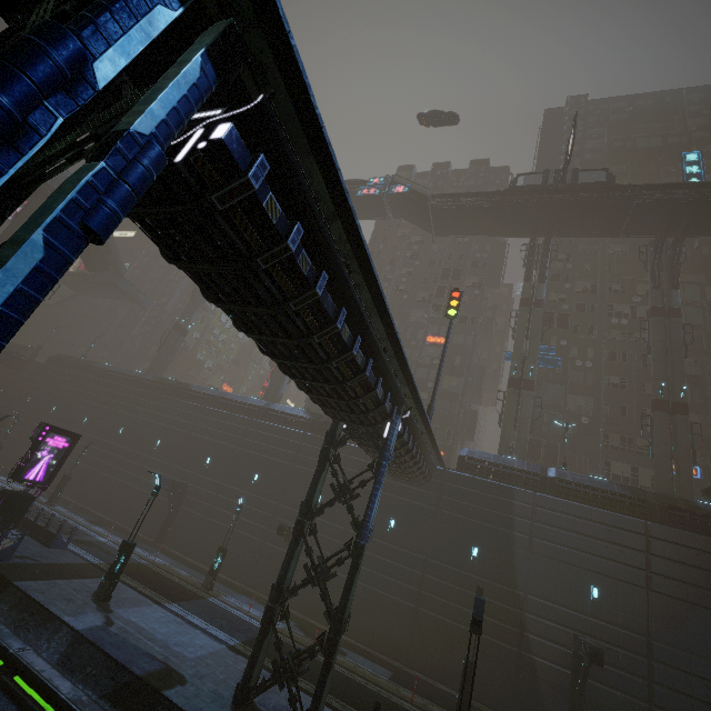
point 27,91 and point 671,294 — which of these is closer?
point 27,91

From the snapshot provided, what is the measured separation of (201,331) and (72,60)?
67.3 m

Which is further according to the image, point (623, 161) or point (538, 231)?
point (623, 161)

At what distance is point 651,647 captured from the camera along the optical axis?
18781 mm

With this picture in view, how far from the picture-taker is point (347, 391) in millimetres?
11734

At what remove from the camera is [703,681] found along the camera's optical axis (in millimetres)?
17766

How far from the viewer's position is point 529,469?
82.2 ft

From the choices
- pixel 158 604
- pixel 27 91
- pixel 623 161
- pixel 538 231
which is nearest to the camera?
pixel 27 91

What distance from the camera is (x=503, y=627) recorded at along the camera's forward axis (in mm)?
20828

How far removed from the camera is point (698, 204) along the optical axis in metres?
29.8

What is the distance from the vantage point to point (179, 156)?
16.7 ft

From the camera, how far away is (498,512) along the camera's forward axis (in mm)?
23750

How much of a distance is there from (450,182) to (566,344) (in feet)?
113

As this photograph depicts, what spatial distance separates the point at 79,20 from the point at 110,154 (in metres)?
1.13

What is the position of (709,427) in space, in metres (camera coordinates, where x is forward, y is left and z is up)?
(31.95, -31.80, -6.44)

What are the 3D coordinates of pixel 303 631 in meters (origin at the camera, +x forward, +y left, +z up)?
(21.16, 3.07, -16.43)

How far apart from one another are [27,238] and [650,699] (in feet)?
97.5

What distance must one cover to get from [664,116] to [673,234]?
1438 inches

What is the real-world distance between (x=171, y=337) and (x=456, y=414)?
37.2m

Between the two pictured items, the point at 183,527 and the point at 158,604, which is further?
the point at 183,527

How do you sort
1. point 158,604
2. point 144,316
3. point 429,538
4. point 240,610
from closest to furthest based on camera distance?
point 158,604 < point 240,610 < point 429,538 < point 144,316

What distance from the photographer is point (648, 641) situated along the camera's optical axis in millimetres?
19141

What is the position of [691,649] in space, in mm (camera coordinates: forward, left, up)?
(18438, -17429, -15240)
